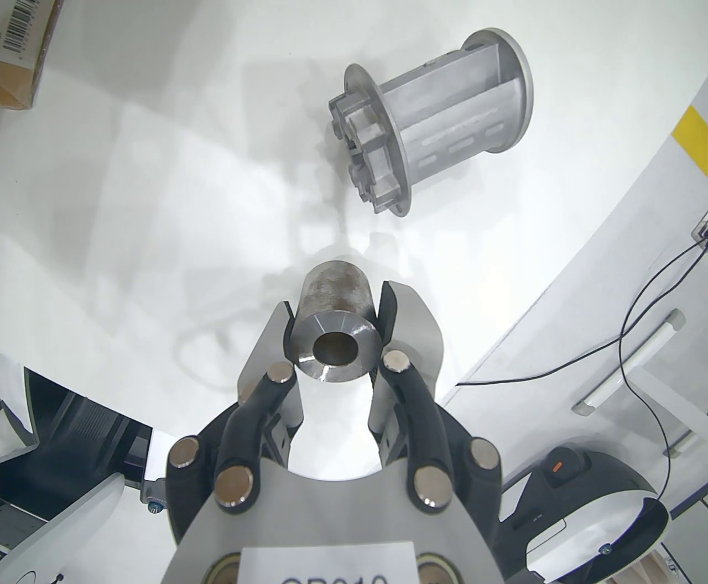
What depth does the camera see pixel (345,354) at? Tell me briefly.
Answer: The distance between the lens and pixel (345,354) is 173mm.
